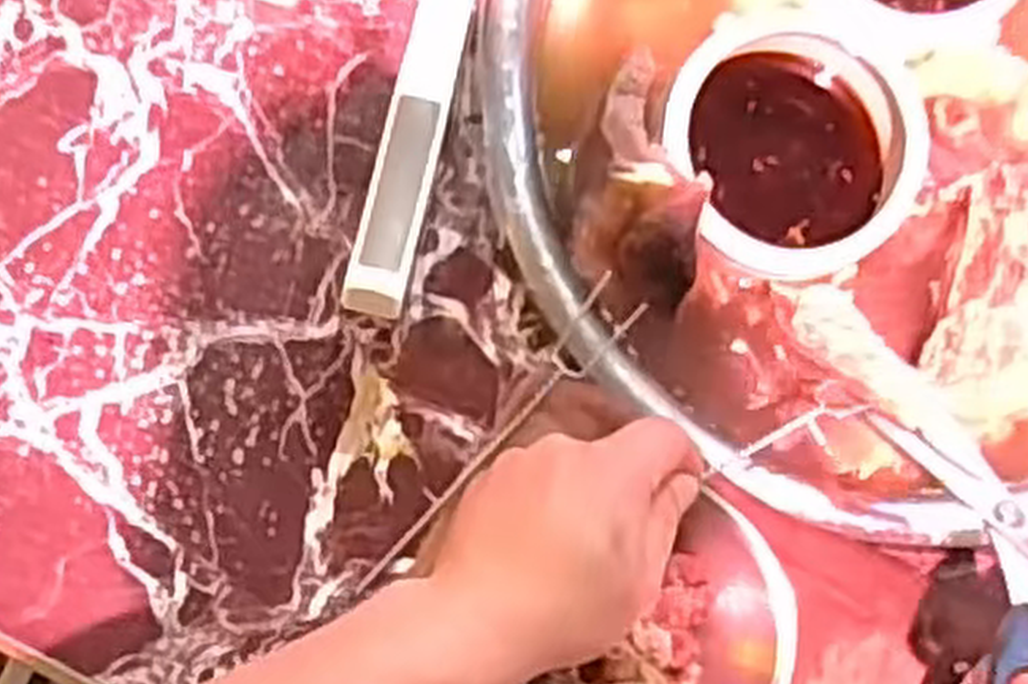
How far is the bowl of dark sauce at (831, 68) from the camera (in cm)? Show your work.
Edge pixels: (663, 151), (929, 151)
True span ~ 13.1 cm
Apparent span = 929 - 663 = 266 px
Focal length ~ 1210 px
Distance = focal length * true span / apparent span = 1210 * 13.1 / 266 = 59.6 cm
